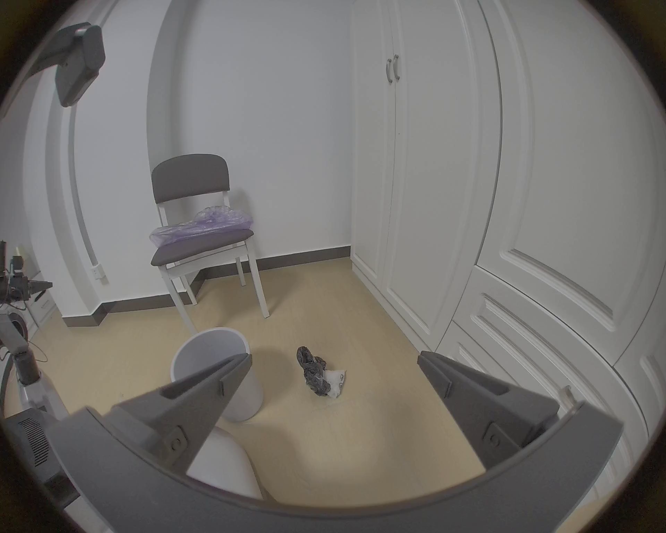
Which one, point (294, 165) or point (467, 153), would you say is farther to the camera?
point (294, 165)

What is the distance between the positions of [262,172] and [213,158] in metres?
0.32

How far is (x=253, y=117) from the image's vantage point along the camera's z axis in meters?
0.82

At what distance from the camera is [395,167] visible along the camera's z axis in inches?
23.77

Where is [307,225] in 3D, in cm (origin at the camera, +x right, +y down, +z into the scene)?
(-17.5, -28.5, 123.2)

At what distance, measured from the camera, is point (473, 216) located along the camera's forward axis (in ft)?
1.17

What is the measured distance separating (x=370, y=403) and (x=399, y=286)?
1.498 feet

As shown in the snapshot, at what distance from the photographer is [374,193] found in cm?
78.4

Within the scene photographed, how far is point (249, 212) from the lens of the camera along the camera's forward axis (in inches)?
42.15

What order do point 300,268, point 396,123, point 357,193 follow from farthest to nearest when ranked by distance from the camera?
1. point 300,268
2. point 357,193
3. point 396,123

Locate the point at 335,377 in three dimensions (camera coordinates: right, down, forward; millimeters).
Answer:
(11, 361, 527)

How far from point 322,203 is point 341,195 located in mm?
143

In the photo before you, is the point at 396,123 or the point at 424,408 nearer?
the point at 424,408

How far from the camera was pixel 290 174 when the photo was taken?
3.423ft

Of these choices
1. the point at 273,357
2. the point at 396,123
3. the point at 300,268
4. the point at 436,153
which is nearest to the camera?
the point at 436,153

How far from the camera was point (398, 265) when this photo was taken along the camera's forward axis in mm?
706

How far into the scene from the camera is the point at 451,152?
14.56 inches

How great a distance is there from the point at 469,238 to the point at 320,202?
98.0 centimetres

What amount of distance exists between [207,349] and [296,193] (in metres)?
1.00

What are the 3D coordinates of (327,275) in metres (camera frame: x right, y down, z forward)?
(-0.028, 0.061, 1.196)

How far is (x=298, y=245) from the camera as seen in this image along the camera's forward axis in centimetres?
127.9

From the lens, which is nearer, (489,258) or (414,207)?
(489,258)

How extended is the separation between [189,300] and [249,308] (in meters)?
0.41
